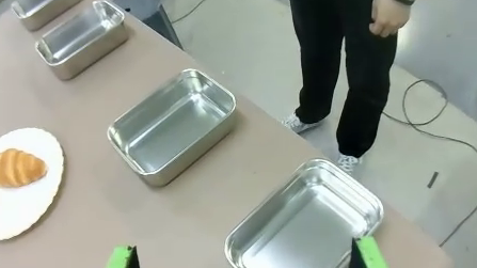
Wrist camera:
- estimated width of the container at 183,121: 7.4 in
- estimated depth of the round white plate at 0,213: 22.7 in
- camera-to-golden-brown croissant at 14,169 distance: 23.5 in
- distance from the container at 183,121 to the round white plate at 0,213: 14.0 in
